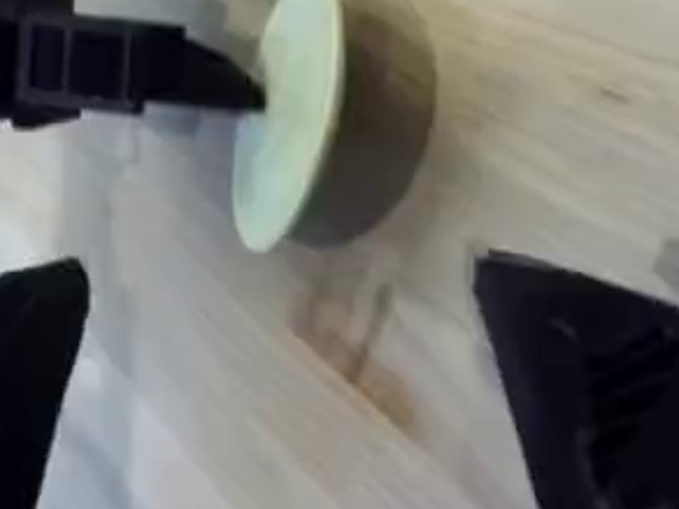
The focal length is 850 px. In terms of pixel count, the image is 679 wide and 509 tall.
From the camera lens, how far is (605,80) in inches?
11.14

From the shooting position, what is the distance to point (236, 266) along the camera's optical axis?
0.397m

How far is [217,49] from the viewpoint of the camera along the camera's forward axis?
1.328 ft

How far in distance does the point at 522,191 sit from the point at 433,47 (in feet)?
0.224

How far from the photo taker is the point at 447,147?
0.322 m

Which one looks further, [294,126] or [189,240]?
[189,240]

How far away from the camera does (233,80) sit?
0.359m

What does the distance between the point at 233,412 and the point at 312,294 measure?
75 millimetres

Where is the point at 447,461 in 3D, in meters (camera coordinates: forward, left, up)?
(0.321, -0.039, -0.076)

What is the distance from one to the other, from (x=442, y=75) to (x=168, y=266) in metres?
0.181

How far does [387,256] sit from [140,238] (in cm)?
16.3

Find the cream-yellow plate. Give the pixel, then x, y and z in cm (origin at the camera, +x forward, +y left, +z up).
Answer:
[289,101], at (33.8, 2.0, 6.2)

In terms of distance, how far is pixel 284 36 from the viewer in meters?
0.351

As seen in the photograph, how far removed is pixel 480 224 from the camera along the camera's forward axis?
0.313 m

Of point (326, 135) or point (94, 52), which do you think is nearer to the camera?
point (326, 135)

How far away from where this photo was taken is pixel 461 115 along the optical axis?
0.319 metres

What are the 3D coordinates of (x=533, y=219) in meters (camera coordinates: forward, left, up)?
(0.299, -0.066, 0.012)
